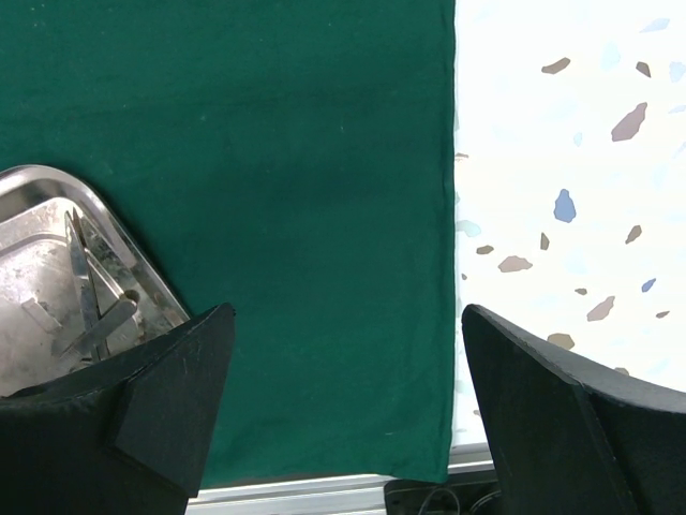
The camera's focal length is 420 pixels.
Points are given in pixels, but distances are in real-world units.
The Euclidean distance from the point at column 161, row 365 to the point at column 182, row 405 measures 0.7 in.
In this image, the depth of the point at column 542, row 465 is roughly 3.5 in.
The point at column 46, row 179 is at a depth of 9.0 in.
